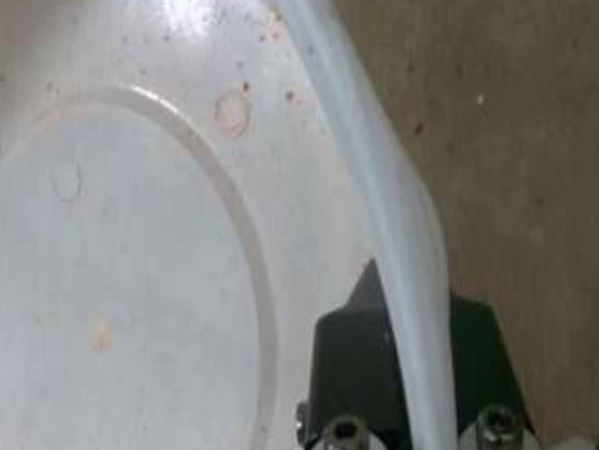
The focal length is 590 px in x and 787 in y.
the point at column 107, row 308 range from camera (centimetres) = 19.2
farther from camera (the point at column 488, row 36 vs the point at column 44, row 364) = point at column 488, row 36
the point at column 110, row 402 depth (centimetres) = 19.4
the point at column 4, row 378 camera range (centimetres) = 20.4
the point at column 135, row 387 distance from lens (centimetres) = 19.1
straight-line distance the point at column 40, row 256 to the point at column 488, row 36 (centimetres) = 63.4
